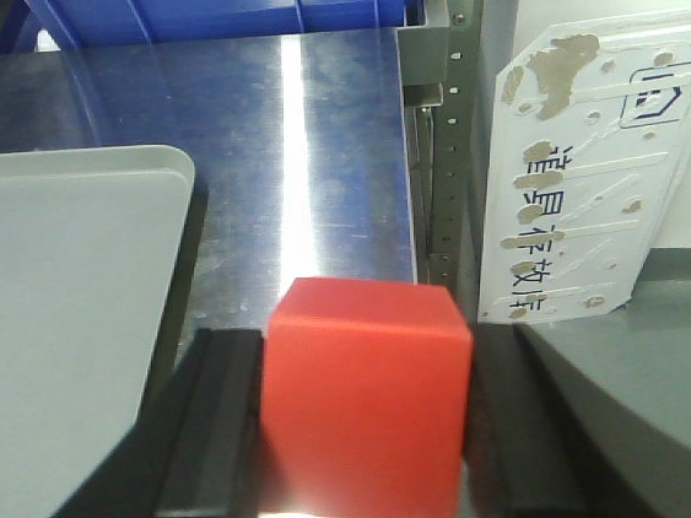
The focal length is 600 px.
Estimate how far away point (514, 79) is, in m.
0.78
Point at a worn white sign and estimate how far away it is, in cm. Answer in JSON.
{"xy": [593, 176], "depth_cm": 91.7}
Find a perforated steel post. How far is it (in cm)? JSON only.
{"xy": [460, 114], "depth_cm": 75.7}
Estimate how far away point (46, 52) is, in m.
0.52
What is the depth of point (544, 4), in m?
0.73
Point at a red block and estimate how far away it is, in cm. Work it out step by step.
Pixel: (368, 402)
Edges: (261, 393), (467, 405)
Size in pixels = √((467 − 261)² + (405 − 393)²) = 206 px
Physical size ≈ 3.2 cm
Distance from the camera = focal length × physical size ÷ size in pixels = 600 × 3.2 ÷ 206 = 9.3 cm
